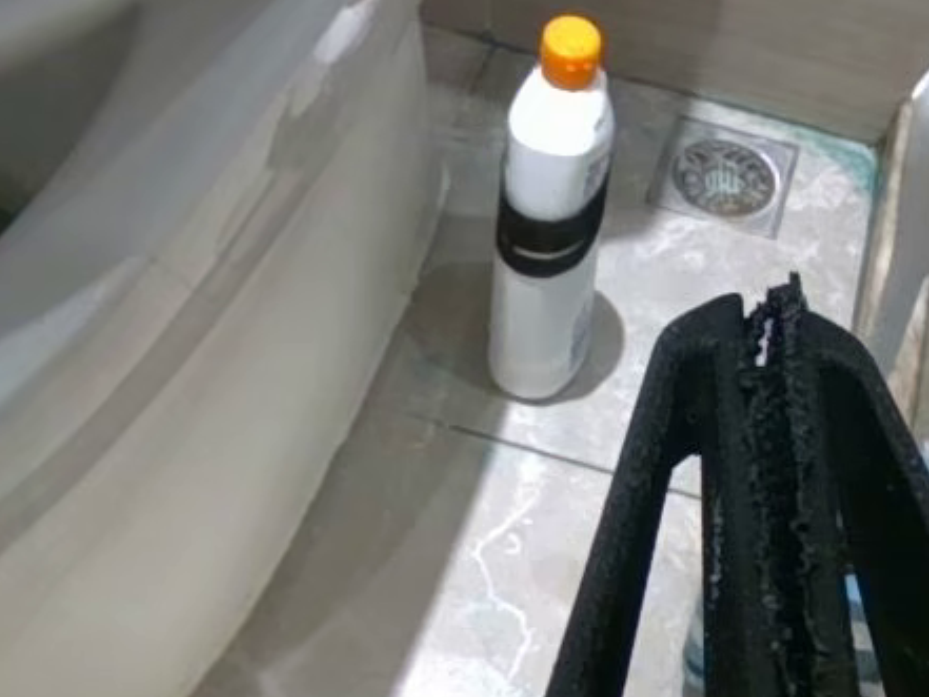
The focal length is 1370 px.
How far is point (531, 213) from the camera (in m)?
0.755
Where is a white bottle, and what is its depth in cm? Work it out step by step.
Pixel: (557, 121)
Endpoints: (499, 202), (604, 214)
Size in pixels = sqrt((604 - 499)^2 + (214 - 202)^2) = 106 px
Real size ≈ 5.9 cm
Distance = focal length * real size / size in pixels = 1370 * 5.9 / 106 = 76.3 cm
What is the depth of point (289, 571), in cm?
80.7
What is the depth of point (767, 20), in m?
1.008
